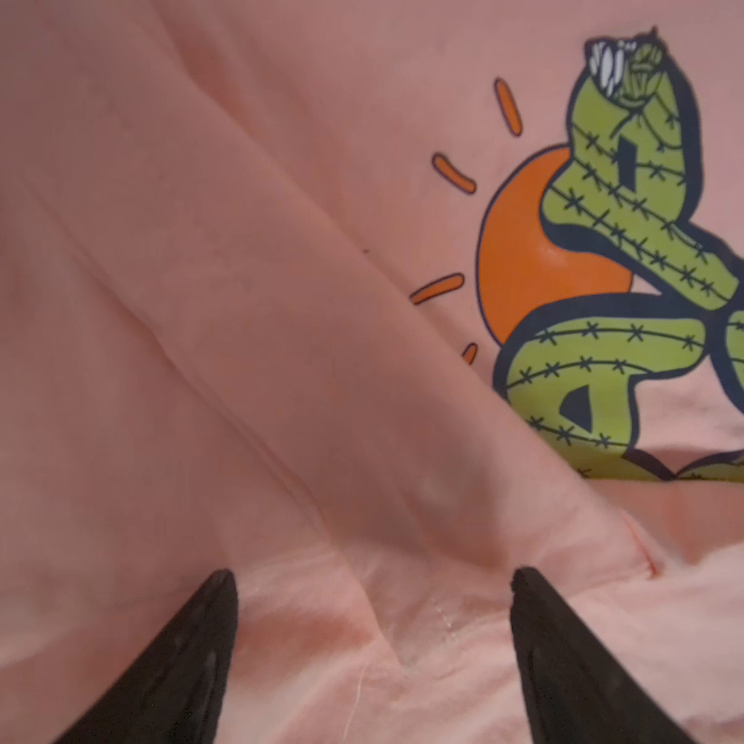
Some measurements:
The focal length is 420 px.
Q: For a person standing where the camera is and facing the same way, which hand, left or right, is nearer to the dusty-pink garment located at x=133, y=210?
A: left
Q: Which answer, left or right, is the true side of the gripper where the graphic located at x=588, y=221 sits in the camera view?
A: right
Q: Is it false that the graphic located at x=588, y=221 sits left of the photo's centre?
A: yes
